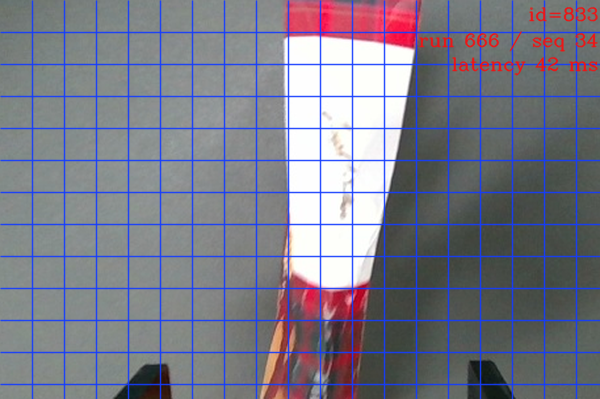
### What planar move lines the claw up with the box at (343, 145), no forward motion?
0.4 inches right, then 2.8 inches up

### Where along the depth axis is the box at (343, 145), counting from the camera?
5.8 inches

